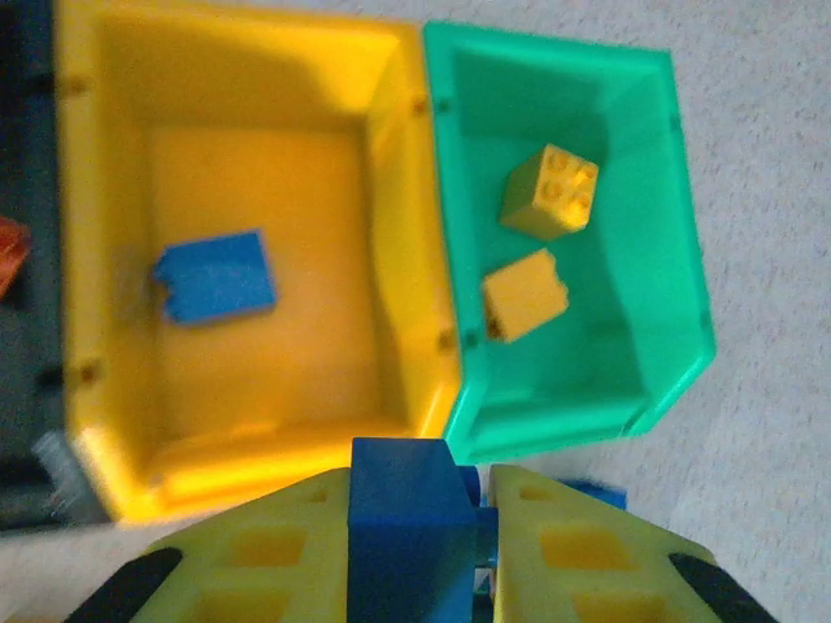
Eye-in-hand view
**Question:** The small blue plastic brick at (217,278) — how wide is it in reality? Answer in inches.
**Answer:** 1.5

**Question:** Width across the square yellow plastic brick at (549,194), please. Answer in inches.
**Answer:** 1.8

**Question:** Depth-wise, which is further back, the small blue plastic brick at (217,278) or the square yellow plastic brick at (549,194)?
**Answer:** square yellow plastic brick

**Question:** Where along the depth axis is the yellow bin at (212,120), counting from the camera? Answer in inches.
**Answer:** 9.0

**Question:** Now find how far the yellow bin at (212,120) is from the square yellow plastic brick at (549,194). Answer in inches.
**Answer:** 6.3

